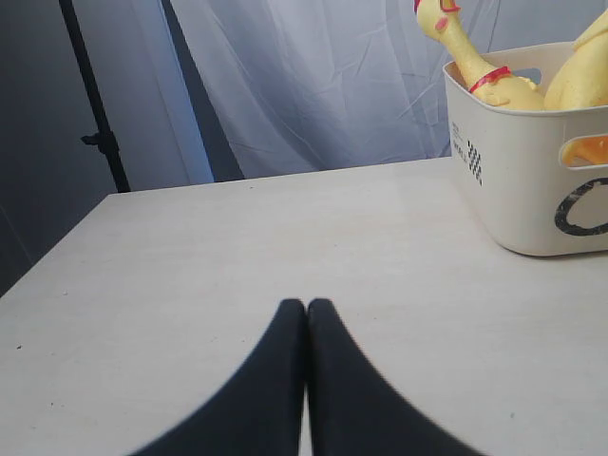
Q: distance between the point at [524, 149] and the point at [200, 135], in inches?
31.6 in
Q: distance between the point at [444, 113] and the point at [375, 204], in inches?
11.8 in
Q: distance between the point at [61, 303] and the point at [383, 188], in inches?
15.9 in
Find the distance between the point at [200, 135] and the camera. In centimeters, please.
106.7 cm
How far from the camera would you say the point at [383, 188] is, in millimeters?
622 mm
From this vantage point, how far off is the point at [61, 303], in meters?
0.502 m
